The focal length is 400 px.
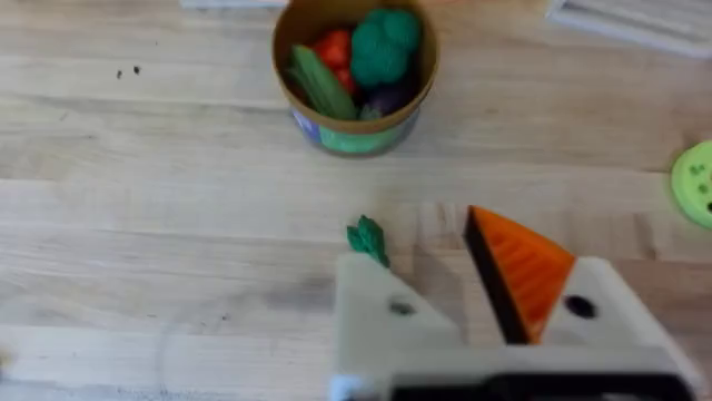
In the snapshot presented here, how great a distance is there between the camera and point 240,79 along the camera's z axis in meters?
0.437

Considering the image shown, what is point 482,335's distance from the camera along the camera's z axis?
0.378 meters

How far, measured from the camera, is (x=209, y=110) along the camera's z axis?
429 mm

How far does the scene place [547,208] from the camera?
40.6cm

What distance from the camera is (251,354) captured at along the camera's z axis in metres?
0.373

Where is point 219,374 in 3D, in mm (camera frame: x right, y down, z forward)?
(-121, 155, 369)

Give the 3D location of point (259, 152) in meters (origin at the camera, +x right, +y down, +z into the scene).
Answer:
(-0.096, -0.054, 0.418)

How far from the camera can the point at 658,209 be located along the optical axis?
40.6cm

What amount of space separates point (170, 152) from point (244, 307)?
0.583 ft

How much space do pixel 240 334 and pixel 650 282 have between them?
393mm

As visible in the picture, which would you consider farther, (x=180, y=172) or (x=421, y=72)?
(x=180, y=172)

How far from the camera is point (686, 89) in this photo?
435 millimetres

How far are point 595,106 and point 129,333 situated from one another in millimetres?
520

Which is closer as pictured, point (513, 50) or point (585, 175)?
point (585, 175)

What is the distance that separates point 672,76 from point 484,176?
24.0 cm

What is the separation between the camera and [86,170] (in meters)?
0.414

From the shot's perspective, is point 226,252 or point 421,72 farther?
point 226,252

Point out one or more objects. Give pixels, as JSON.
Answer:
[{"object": "white angular plastic holder", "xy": [388, 312]}]
